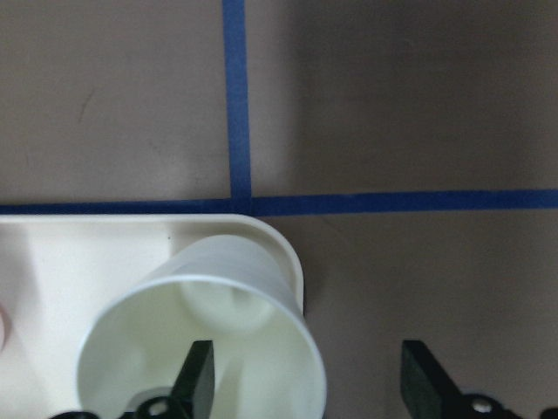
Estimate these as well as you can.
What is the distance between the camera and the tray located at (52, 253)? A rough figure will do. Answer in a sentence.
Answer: The camera sees the tray located at (52, 253) at a depth of 20 cm.
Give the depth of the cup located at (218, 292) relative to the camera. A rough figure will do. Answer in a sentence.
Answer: Along the camera's viewing axis, the cup located at (218, 292) is 21 cm out.
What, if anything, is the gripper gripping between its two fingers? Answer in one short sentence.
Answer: The gripper is not gripping anything between its fingers.
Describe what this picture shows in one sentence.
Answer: A robot gripper's black fingers are open at the bottom of the view, near a white cup on a white tray, on a greyish-brown surface marked with blue lines.
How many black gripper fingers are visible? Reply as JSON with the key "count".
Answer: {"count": 2}
